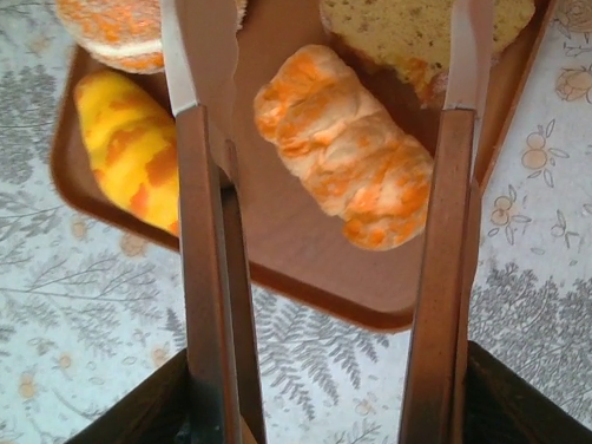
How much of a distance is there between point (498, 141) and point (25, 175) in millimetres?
316

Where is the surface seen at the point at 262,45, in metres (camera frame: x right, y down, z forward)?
(-0.020, -0.106, 0.276)

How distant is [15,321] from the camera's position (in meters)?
0.349

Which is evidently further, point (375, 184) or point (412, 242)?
point (412, 242)

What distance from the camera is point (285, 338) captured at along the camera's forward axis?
292mm

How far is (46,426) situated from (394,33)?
36.1cm

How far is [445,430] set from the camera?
0.072 meters

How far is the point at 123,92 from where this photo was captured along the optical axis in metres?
0.275

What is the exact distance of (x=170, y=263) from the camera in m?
0.310

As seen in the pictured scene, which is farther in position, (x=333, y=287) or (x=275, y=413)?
(x=275, y=413)

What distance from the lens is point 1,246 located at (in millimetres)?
346

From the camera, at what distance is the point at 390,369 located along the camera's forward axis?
0.276m

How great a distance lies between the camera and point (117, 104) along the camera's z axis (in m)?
0.271

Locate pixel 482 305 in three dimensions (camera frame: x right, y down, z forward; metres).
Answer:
(0.107, 0.048, 0.258)

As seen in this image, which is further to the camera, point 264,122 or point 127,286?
point 127,286

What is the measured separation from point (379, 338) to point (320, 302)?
4.2cm

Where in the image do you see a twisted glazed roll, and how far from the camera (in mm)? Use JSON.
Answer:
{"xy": [342, 149], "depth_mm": 222}

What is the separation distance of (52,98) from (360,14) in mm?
222
